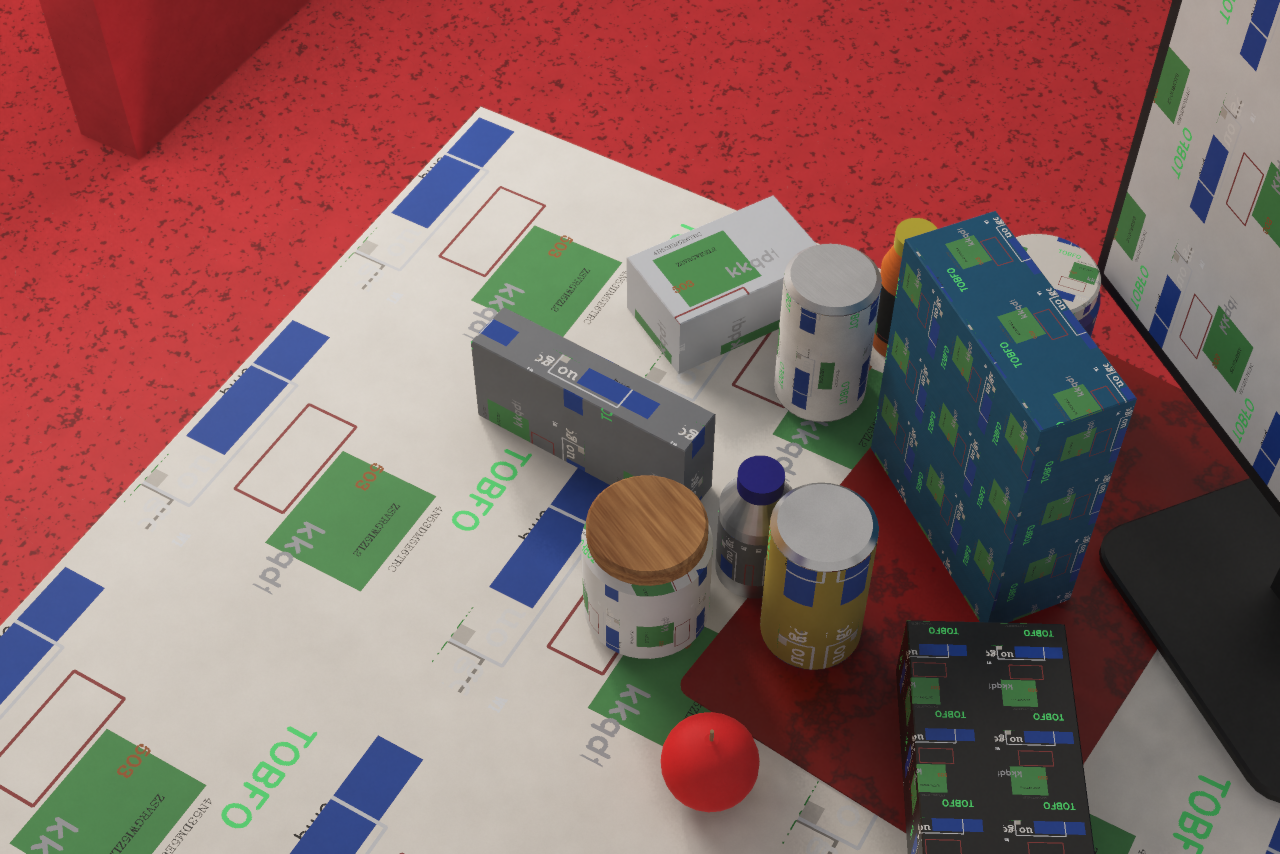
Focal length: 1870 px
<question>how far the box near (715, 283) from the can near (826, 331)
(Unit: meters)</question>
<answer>around 0.12 m</answer>
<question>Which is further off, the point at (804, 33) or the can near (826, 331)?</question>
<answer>the point at (804, 33)</answer>
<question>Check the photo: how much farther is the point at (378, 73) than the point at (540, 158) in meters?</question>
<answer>around 1.19 m</answer>
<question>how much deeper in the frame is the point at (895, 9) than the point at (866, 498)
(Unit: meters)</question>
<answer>around 1.49 m</answer>
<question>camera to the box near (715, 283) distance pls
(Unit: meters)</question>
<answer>around 1.35 m</answer>
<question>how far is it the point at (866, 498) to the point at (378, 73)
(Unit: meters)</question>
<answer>around 1.60 m</answer>
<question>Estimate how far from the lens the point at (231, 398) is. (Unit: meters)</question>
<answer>around 1.35 m</answer>
